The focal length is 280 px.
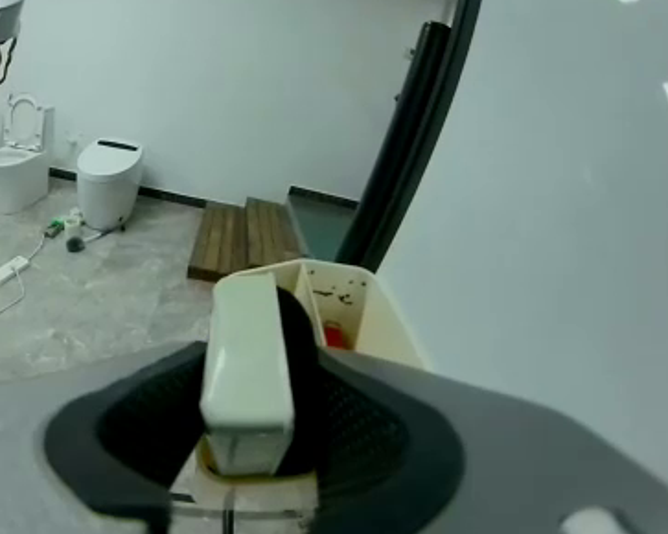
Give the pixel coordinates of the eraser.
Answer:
(245, 365)

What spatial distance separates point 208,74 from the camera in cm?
159.9

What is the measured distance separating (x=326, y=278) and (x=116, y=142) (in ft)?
7.123

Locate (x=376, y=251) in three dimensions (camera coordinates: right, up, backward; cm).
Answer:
(2.8, 1.0, -19.2)

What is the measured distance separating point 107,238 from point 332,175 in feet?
6.095

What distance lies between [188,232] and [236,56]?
1.406 metres

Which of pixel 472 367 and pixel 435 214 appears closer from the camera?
pixel 472 367

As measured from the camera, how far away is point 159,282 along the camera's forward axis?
133.4cm

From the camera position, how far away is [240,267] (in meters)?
1.577

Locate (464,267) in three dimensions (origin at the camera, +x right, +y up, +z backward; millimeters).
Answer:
(59, -2, -127)

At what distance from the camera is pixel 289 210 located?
2.191 meters

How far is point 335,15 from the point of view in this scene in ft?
5.317

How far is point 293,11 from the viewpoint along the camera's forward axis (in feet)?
4.988

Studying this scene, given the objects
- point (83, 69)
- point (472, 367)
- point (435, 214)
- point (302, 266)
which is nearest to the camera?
point (472, 367)

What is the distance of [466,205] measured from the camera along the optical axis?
12.8 cm

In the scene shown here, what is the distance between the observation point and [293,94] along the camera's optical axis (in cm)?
188.3

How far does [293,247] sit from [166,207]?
1.183 metres

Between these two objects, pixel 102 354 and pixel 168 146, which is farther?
pixel 168 146
